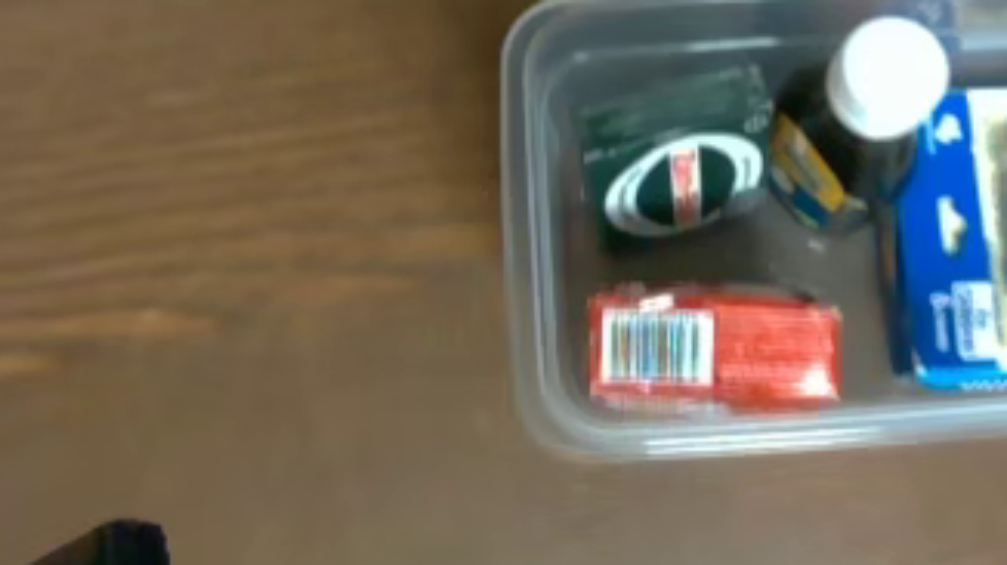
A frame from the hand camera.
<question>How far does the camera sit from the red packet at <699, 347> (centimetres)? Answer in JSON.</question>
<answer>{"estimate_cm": 28.3}</answer>
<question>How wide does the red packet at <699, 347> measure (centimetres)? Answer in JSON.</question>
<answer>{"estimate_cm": 3.4}</answer>
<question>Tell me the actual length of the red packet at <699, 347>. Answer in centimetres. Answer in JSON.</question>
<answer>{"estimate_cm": 6.9}</answer>
